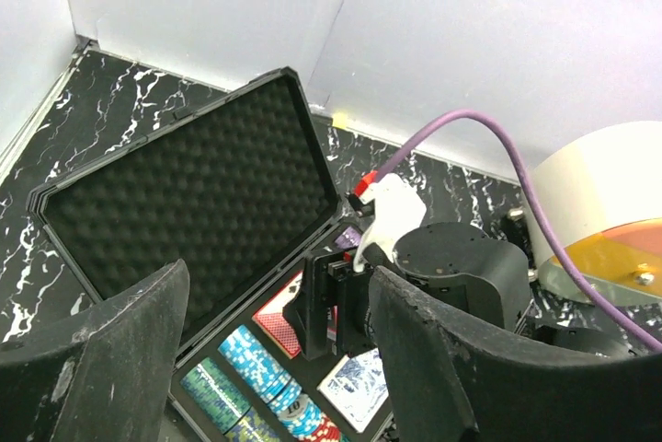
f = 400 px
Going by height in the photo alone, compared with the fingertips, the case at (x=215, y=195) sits higher.
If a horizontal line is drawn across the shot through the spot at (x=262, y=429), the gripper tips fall above it.
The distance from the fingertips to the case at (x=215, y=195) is 319 millimeters.
